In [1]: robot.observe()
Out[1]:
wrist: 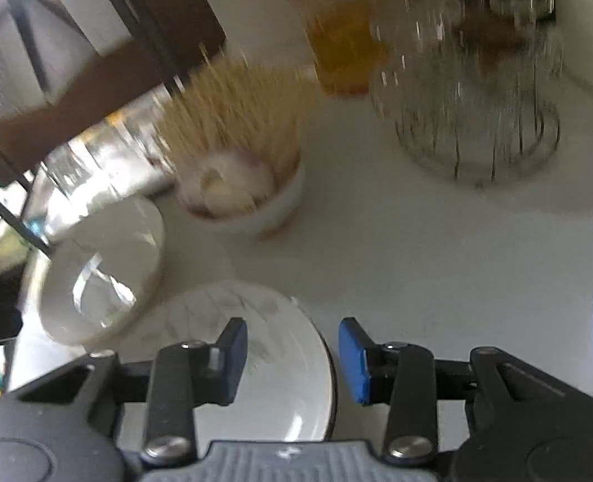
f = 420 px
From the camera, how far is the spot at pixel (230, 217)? That's 0.330 meters.
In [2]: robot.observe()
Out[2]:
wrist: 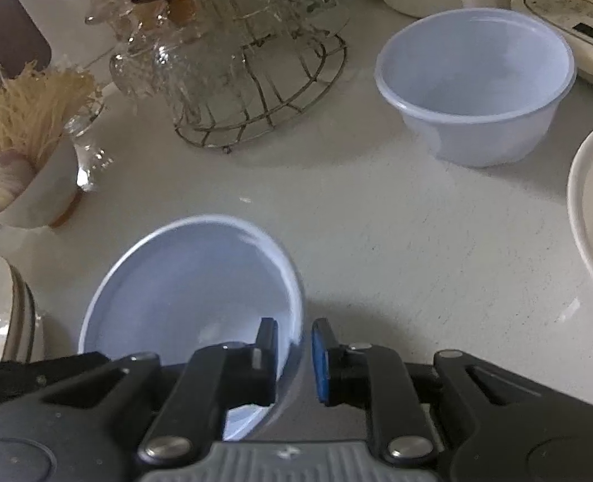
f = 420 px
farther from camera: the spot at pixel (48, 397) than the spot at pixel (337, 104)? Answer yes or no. No
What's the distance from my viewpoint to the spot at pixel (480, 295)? Around 0.178 meters.
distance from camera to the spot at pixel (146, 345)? I'd say 0.187 meters.
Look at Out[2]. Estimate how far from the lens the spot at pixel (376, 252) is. Depth: 0.214 meters.
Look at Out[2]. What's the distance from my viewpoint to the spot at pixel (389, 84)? 0.219 meters or so.
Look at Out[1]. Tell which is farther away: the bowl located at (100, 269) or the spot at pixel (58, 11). My answer is the bowl located at (100, 269).
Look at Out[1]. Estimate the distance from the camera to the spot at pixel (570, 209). I'd estimate 0.293 meters.
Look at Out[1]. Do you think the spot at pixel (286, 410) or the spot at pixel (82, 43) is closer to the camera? The spot at pixel (286, 410) is nearer.
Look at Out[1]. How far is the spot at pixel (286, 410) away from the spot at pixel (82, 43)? That's roughly 0.390 meters.
